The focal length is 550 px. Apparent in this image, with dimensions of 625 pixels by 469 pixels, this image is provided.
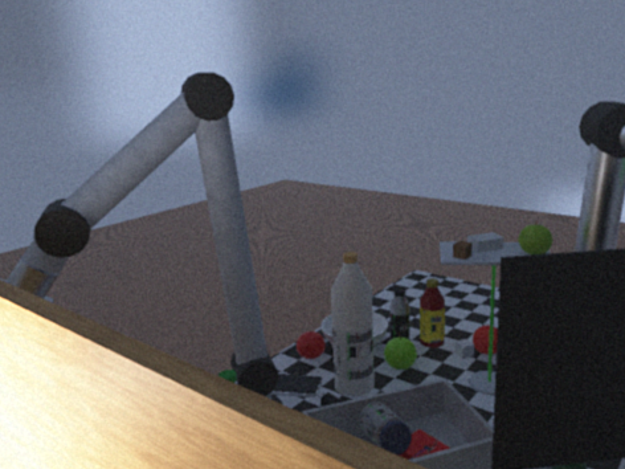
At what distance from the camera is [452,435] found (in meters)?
1.057

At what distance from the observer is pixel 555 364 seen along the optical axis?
2.320 feet

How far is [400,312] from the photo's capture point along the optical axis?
1377 millimetres

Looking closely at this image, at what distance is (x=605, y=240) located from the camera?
1050 mm

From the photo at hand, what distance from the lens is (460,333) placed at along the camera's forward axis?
1451 mm

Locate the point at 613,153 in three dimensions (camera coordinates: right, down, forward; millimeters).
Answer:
(561, -151, 985)

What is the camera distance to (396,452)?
95.0cm

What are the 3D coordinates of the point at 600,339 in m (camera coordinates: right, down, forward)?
(0.377, 0.138, 0.700)

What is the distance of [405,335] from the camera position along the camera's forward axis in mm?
1399

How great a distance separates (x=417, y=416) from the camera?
1.111 m

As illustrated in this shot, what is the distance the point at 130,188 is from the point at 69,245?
0.128 m

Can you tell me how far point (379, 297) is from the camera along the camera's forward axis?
170.5 centimetres

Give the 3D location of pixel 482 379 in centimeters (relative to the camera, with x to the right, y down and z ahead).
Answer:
(38.2, 32.4, 122.1)
